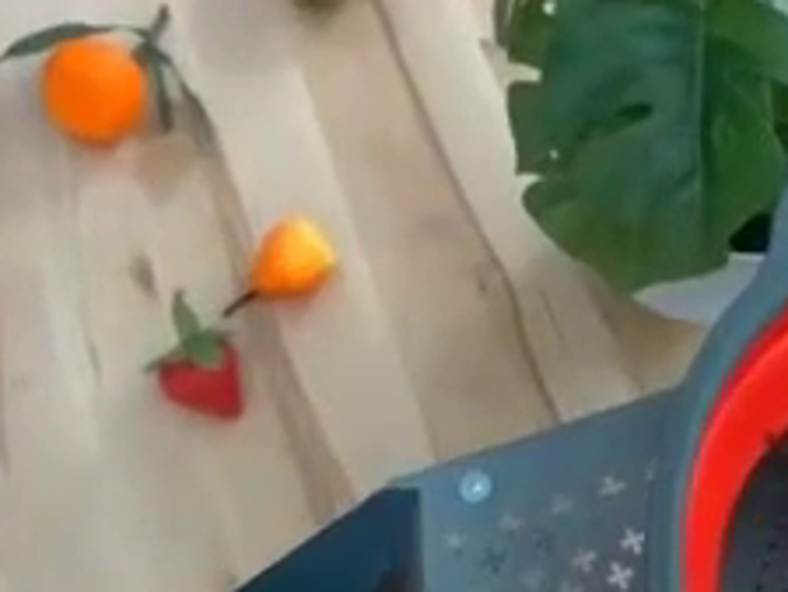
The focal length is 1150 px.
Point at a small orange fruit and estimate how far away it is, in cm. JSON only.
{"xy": [92, 75], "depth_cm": 47.9}
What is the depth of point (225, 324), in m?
0.48
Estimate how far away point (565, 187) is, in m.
0.35
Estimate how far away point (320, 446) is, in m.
0.47
